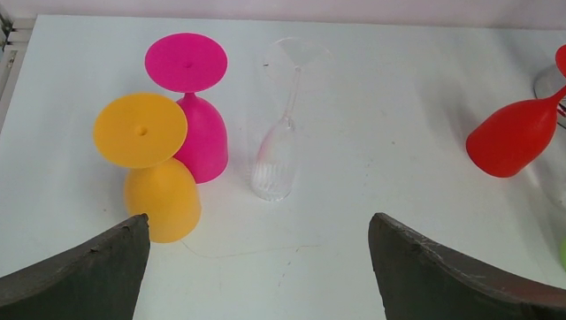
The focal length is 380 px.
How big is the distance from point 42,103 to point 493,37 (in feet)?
2.420

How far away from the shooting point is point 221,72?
0.349m

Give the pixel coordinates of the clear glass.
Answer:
(275, 160)

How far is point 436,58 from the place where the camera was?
64.9cm

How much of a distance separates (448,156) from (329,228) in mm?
214

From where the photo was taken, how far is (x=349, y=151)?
0.526m

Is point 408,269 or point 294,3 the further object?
point 294,3

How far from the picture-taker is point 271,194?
18.27 inches

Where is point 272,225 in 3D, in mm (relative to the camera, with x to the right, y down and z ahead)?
(-13, 79, 454)

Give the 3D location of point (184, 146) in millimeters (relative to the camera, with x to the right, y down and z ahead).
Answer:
(-109, -15, 415)

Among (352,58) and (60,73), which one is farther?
(352,58)

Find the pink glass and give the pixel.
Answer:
(200, 143)

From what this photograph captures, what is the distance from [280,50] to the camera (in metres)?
0.319

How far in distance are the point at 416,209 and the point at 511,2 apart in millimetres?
435

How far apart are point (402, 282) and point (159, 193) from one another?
0.952ft

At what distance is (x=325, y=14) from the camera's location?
64.9cm

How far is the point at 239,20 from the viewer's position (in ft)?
2.072

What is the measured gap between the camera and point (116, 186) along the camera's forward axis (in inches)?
17.71

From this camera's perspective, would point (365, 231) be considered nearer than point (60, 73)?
Yes

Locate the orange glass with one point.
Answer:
[161, 195]
